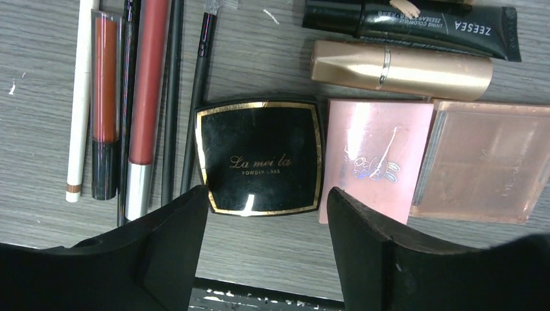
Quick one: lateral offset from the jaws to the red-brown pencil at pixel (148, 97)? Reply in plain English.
The lateral shift required before the jaws line up with the red-brown pencil at pixel (148, 97) is 2.4 inches to the left.
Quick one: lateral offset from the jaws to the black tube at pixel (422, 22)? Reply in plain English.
The lateral shift required before the jaws line up with the black tube at pixel (422, 22) is 2.6 inches to the right.
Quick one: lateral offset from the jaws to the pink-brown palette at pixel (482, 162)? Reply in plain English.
The lateral shift required before the jaws line up with the pink-brown palette at pixel (482, 162) is 4.6 inches to the right.
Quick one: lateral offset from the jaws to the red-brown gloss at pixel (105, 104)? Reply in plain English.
The lateral shift required before the jaws line up with the red-brown gloss at pixel (105, 104) is 3.4 inches to the left.
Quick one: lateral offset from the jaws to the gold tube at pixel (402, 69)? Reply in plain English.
The lateral shift required before the jaws line up with the gold tube at pixel (402, 69) is 2.4 inches to the right.
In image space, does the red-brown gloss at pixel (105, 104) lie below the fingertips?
No.
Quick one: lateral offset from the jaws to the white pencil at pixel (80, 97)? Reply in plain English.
The lateral shift required before the jaws line up with the white pencil at pixel (80, 97) is 4.0 inches to the left.
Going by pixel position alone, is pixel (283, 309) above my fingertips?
No.
